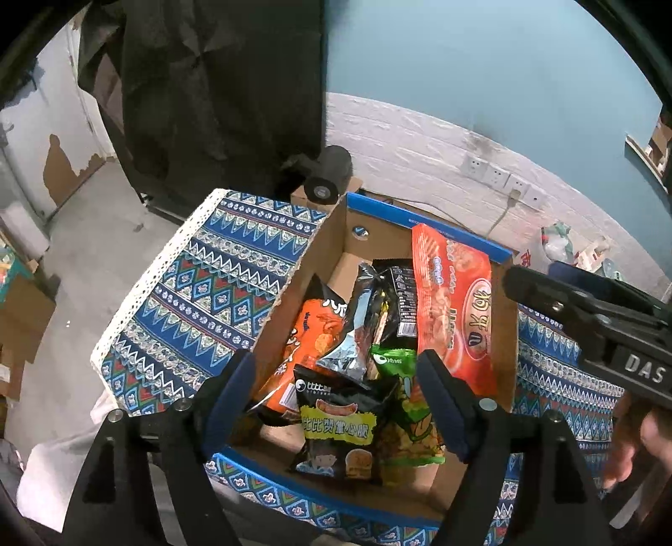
please estimate depth for pixel (425, 290)
20.5 centimetres
Identify the one closer to the camera: pixel (515, 165) or pixel (517, 408).
Pixel (517, 408)
What's the depth of pixel (179, 338) in this frame?
30.5 centimetres
How do pixel (154, 287) and pixel (320, 494) compare, which is closer to the camera?
Pixel (320, 494)
What is the distance between the camera and pixel (435, 185)?
83.8 centimetres
Give me the direct distance from pixel (179, 338) to pixel (517, 408).
47.4 centimetres
